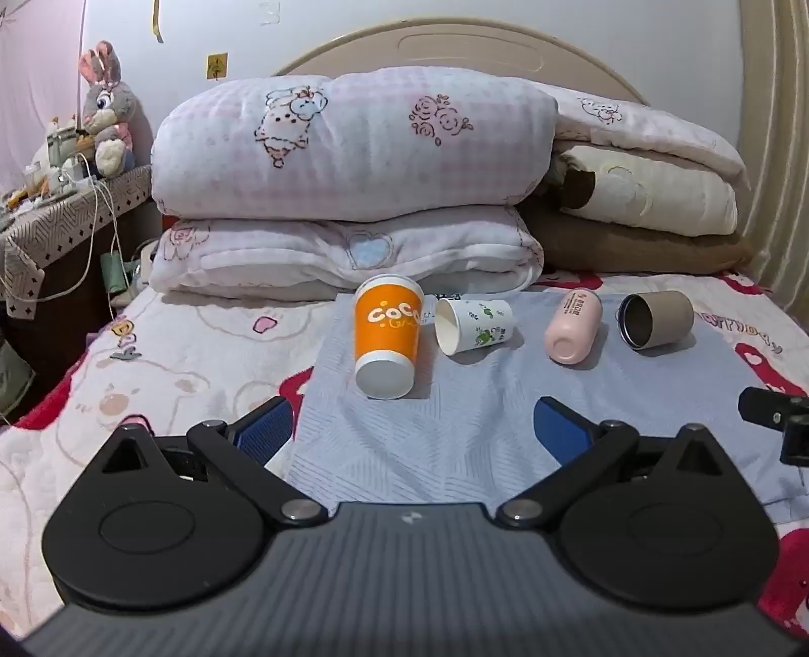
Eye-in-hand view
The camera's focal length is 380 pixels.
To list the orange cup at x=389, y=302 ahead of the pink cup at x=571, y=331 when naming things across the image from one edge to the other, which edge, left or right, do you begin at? Left.
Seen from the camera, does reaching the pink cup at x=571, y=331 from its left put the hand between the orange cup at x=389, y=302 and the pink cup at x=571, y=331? Yes.
